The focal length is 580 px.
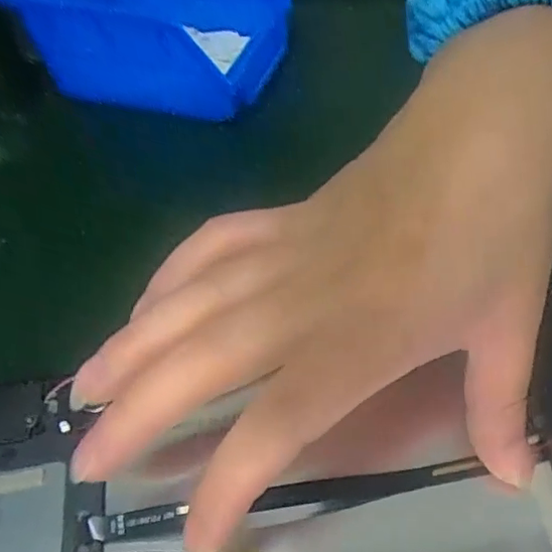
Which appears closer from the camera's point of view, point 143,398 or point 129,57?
point 143,398

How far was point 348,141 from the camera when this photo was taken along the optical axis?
0.627 meters

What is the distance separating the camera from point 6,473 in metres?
0.198

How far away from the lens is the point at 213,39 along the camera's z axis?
16.68 inches

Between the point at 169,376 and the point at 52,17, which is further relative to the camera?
the point at 52,17

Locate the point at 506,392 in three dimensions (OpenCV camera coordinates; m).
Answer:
(0.071, 0.036, 0.171)

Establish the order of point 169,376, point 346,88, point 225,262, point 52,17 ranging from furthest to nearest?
point 346,88, point 52,17, point 225,262, point 169,376

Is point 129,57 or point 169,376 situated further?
point 129,57

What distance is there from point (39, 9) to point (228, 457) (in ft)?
1.023

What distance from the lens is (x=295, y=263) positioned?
177mm

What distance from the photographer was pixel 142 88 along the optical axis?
0.380m

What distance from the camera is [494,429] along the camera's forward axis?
0.172 meters

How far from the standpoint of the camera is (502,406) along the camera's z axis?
171 mm

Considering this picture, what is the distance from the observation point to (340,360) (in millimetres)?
153

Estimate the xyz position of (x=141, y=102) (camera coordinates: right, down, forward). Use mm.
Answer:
(-83, -108, 392)

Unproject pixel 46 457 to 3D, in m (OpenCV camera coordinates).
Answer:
(-0.075, 0.061, 0.199)

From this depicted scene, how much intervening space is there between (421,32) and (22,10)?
9.99 inches

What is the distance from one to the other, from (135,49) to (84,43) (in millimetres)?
36

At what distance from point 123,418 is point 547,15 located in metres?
0.175

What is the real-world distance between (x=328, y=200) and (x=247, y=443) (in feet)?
0.270

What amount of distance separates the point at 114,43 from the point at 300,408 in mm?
285

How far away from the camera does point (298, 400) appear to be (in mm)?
144

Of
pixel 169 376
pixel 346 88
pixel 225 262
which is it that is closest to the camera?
pixel 169 376
